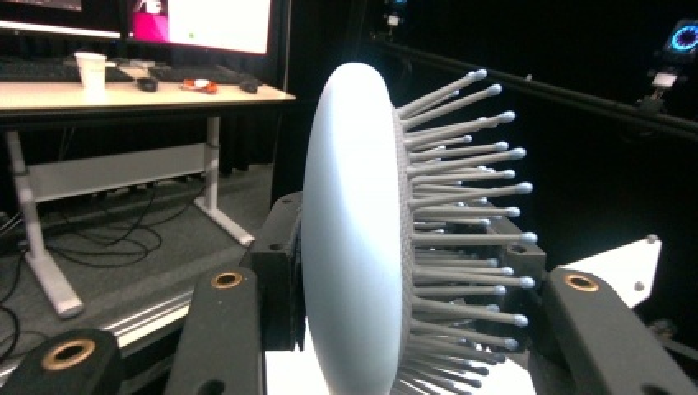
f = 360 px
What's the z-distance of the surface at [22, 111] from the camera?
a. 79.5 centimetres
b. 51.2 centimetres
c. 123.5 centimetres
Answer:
a.
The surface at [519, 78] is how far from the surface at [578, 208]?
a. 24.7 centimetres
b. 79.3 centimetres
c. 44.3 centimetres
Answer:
c.
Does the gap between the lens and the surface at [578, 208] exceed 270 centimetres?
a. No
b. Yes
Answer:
a.
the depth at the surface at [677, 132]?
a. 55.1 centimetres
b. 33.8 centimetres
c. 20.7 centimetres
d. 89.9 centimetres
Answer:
d.
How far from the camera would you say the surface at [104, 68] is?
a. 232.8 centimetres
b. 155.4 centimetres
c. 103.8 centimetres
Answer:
c.
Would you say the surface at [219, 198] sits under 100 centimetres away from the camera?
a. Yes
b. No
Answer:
b.
